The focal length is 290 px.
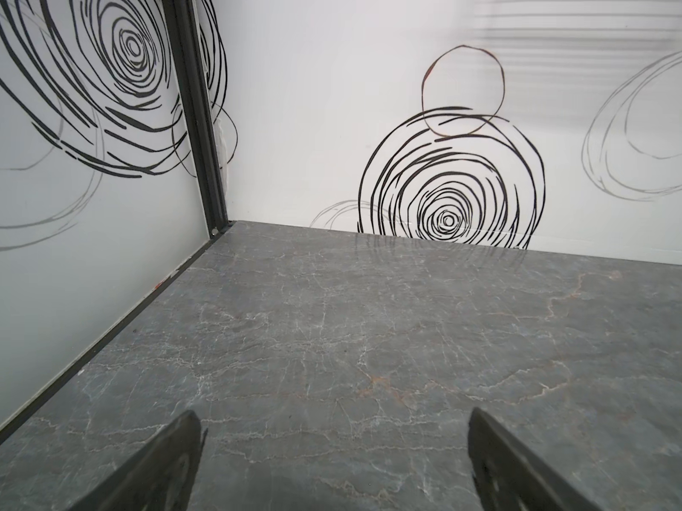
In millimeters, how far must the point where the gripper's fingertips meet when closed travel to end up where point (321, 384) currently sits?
166

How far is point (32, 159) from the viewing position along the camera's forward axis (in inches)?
10.40

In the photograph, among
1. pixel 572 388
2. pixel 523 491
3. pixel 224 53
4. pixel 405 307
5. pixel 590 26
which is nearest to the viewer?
pixel 523 491

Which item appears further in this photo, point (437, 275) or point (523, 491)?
point (437, 275)

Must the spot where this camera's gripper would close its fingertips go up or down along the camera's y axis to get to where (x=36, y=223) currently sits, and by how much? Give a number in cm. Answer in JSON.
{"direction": "up", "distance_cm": 8.1}

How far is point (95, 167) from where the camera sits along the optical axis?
32.4 centimetres

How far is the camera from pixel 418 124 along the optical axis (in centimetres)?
47.4

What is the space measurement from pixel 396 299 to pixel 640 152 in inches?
17.49

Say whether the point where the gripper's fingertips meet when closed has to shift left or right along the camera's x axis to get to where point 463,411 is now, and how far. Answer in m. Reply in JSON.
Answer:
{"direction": "right", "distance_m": 0.102}

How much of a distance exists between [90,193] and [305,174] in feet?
1.02

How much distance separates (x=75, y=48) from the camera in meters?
0.29

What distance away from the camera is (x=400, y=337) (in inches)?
11.79

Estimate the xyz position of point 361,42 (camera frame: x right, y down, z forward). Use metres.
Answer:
(0.031, -0.301, 0.437)

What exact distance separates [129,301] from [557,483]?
0.46 meters

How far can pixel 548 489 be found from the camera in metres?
0.06

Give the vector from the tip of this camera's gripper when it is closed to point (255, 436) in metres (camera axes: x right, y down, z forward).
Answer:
(-0.061, 0.074, 0.117)

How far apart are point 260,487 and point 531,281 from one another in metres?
0.40

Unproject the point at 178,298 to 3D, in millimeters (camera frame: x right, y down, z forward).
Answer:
(-192, 48, 334)

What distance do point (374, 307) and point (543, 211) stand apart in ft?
1.22

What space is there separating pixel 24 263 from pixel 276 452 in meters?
0.29

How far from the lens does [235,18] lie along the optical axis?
446mm

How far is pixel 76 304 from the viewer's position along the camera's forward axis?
0.31 metres

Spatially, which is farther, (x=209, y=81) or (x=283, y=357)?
(x=209, y=81)

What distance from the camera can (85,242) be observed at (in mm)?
318

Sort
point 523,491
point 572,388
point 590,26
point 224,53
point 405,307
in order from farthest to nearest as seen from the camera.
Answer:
point 224,53 > point 590,26 > point 405,307 > point 572,388 > point 523,491

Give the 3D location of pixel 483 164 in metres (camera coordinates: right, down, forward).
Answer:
(0.238, -0.142, 0.485)
